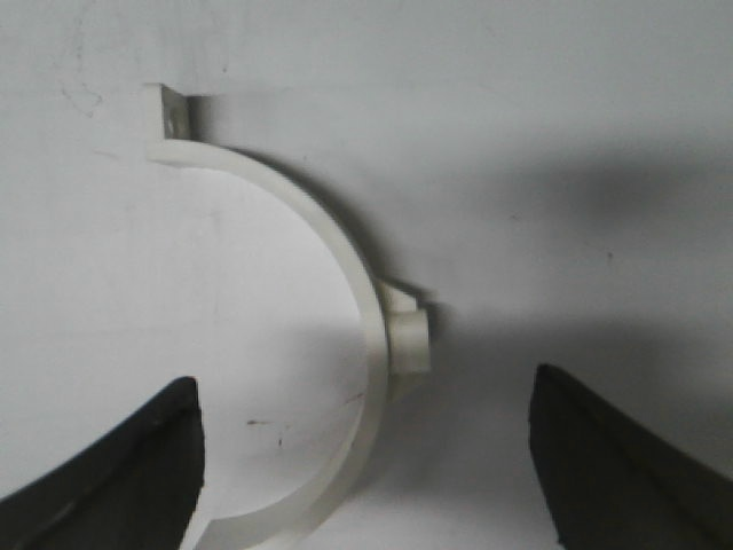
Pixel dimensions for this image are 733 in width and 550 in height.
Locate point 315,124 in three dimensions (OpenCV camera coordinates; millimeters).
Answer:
(-15, -42, 175)

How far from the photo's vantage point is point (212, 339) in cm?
18.0

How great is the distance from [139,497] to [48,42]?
153 mm

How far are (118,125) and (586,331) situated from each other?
0.159 metres

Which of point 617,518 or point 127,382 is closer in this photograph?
point 617,518

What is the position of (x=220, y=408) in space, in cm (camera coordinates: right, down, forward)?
(-4.5, 4.7, 18.1)

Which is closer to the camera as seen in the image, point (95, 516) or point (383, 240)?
point (95, 516)

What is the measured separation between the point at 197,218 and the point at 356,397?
0.248 ft

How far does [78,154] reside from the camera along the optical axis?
178 mm

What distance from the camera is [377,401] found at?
6.32 inches

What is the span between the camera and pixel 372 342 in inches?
6.29

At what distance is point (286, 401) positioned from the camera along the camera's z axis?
0.180m

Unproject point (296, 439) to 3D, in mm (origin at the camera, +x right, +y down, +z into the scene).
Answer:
(-21, 57, 180)

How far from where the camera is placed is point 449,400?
0.583 feet

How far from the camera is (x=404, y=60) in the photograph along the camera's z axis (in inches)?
6.80

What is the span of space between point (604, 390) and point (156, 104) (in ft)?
0.517

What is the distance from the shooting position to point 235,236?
0.178 meters

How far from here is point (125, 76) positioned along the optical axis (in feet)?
0.579

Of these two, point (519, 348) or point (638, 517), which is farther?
point (519, 348)

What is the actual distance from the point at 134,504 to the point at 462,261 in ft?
0.385

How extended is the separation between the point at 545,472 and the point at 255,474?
0.104 m
